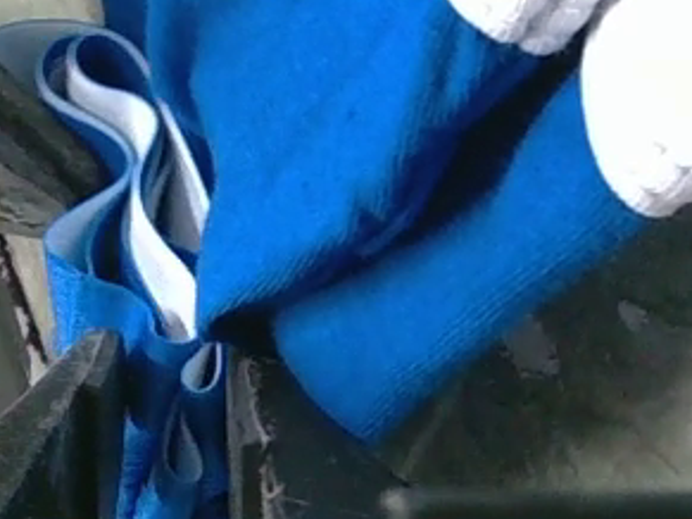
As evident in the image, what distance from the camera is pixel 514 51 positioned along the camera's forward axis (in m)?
0.08

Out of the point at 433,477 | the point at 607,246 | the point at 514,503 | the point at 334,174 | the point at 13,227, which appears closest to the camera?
the point at 514,503

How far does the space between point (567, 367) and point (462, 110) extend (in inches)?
1.57

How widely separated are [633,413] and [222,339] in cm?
5.0

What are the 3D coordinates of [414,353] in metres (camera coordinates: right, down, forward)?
(0.006, 0.009, 0.103)

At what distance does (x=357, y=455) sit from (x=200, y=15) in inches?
2.48

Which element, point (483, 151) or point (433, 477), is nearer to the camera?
point (483, 151)

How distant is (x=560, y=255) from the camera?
0.09 metres

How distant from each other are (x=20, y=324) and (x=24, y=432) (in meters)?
0.19

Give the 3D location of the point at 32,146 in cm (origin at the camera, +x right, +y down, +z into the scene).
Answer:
(-5.2, -1.9, 16.5)

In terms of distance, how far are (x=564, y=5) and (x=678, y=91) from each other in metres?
0.01

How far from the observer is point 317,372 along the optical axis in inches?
4.61

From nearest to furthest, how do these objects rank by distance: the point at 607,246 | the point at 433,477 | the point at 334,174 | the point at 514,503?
the point at 514,503 < the point at 607,246 < the point at 334,174 < the point at 433,477

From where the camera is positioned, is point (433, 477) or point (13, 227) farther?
point (13, 227)

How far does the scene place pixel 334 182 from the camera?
0.10 meters

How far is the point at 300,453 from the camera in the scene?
0.10m

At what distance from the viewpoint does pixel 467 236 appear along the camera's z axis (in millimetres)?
96

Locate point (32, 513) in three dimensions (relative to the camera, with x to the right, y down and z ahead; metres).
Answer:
(-0.029, 0.023, 0.093)

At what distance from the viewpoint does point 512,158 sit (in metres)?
0.09

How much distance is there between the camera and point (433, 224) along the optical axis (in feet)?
0.33

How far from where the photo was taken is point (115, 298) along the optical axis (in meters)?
0.15

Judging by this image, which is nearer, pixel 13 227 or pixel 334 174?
pixel 334 174

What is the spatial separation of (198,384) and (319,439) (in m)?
0.04
